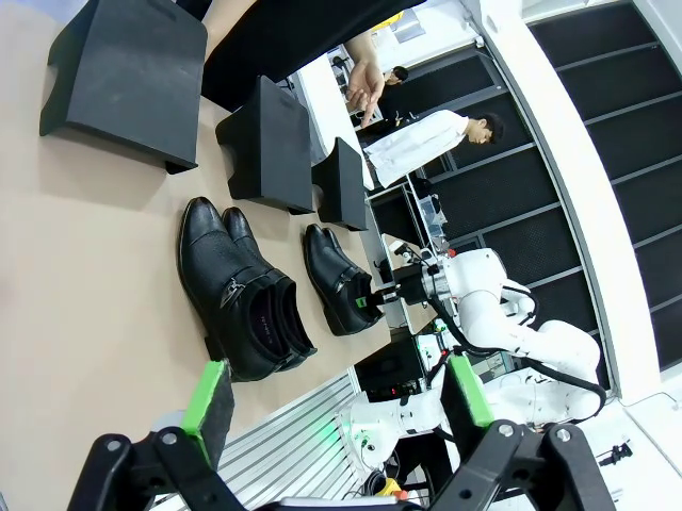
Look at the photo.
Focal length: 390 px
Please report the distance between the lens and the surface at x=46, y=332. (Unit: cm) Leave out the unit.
28.8
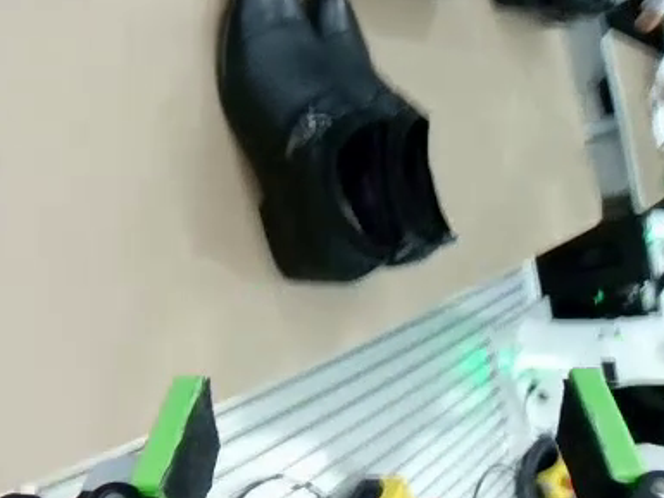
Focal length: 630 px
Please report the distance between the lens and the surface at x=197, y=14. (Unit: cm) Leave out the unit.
46.1
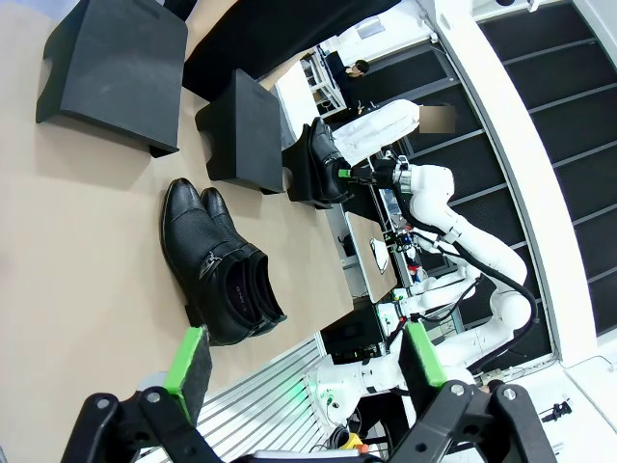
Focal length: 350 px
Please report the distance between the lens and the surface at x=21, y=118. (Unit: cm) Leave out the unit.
30.3
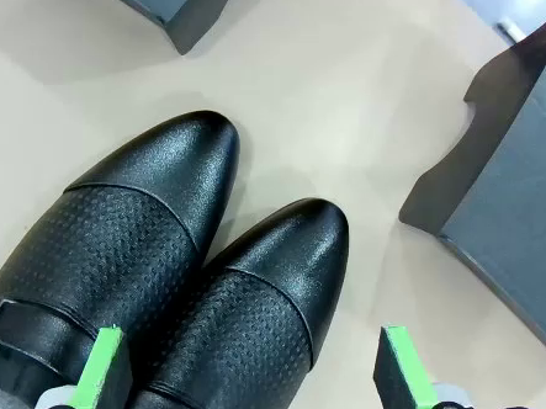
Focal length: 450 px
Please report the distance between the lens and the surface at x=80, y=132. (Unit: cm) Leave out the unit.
25.4
